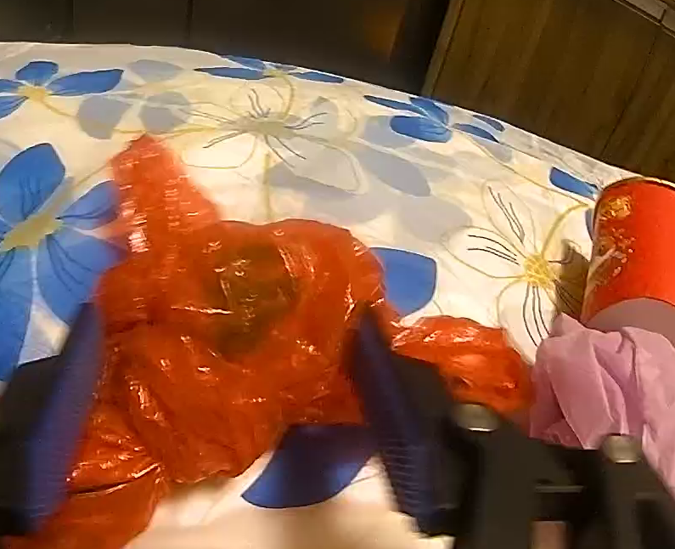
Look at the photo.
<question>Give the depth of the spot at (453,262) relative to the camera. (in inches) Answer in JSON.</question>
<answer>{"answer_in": 8.5}</answer>
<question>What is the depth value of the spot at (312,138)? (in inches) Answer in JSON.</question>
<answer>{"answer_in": 9.9}</answer>
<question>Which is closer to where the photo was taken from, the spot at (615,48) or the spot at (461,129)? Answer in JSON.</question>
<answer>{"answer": "spot at (461,129)"}</answer>
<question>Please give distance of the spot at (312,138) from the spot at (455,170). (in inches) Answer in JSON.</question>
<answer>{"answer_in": 3.1}</answer>
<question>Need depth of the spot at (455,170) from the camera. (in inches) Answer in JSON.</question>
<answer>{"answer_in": 10.6}</answer>
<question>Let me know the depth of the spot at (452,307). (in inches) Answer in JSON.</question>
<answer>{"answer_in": 7.8}</answer>
